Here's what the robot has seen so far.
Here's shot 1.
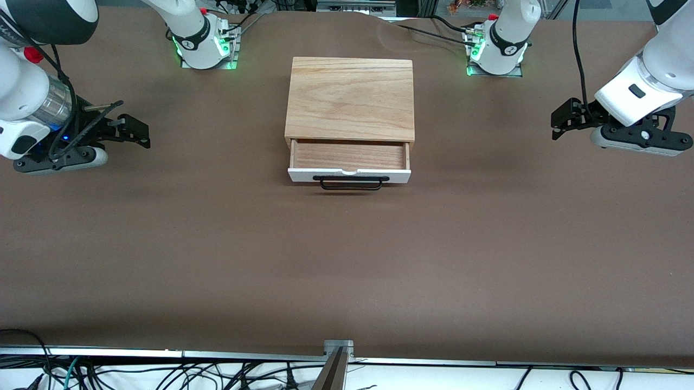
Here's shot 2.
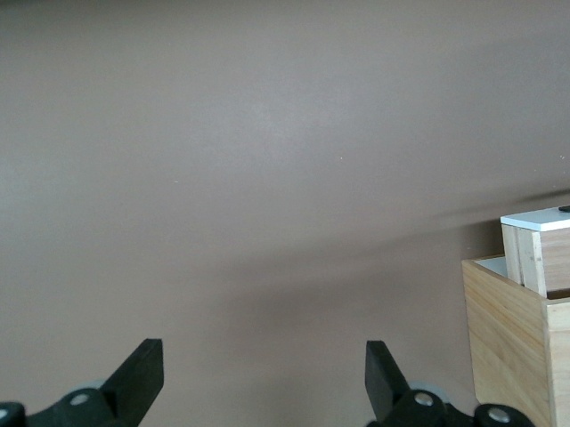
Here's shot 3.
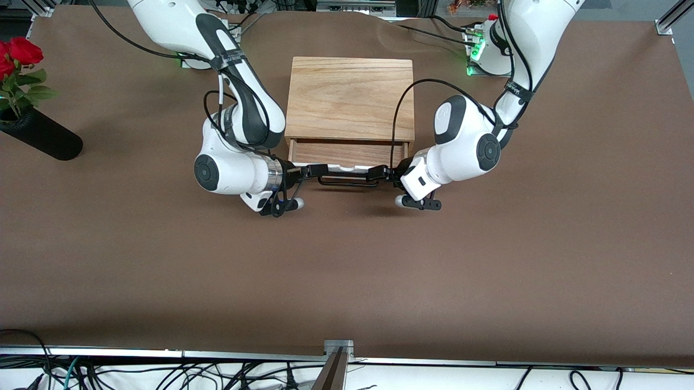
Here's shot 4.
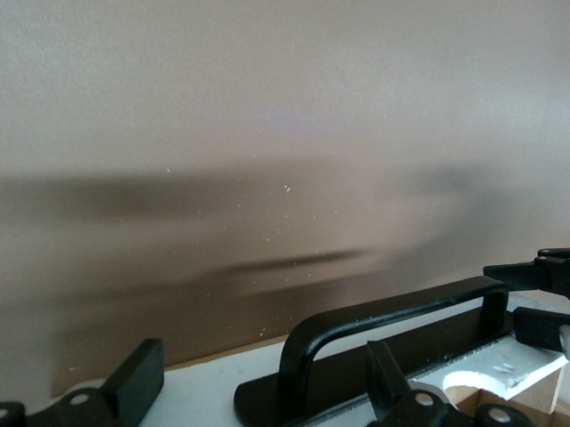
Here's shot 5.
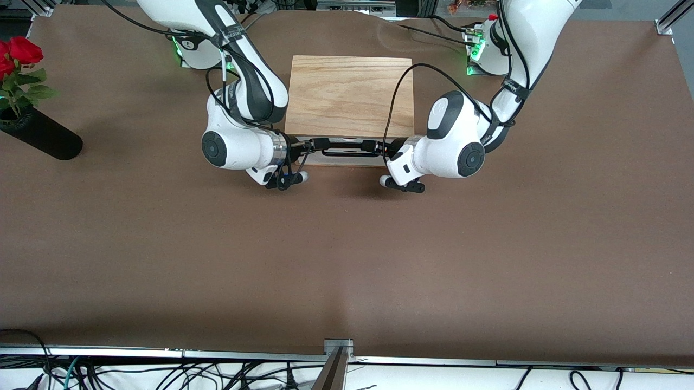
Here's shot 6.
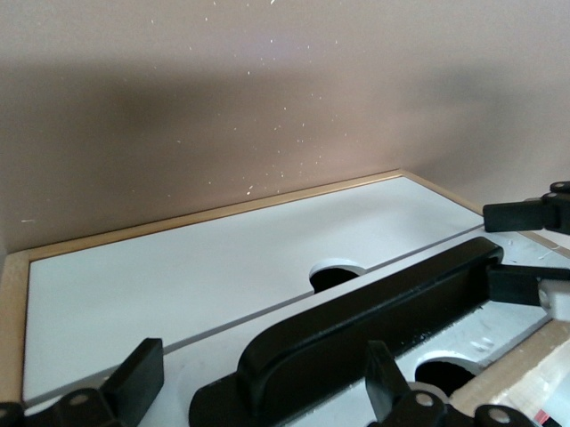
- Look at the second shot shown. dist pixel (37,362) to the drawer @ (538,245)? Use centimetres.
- approximately 82.9 centimeters
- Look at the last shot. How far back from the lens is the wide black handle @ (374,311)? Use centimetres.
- approximately 15.7 centimeters
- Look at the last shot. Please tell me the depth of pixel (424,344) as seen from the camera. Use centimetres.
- approximately 18.0 centimeters
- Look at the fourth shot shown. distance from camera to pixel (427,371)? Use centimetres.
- approximately 16.9 centimeters
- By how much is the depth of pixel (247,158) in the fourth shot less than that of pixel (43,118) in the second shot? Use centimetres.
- 29.6 centimeters
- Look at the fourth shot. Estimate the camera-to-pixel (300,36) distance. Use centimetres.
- approximately 26.4 centimeters
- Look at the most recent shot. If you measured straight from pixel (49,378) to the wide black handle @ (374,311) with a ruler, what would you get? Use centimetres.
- approximately 15.5 centimeters
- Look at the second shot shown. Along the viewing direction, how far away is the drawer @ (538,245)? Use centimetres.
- approximately 40.4 centimeters
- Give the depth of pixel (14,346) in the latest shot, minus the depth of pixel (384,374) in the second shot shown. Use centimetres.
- 5.1 centimeters
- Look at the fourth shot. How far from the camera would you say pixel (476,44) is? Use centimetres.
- approximately 37.5 centimeters
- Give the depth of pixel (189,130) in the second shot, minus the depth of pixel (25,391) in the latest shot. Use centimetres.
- 40.7 centimeters
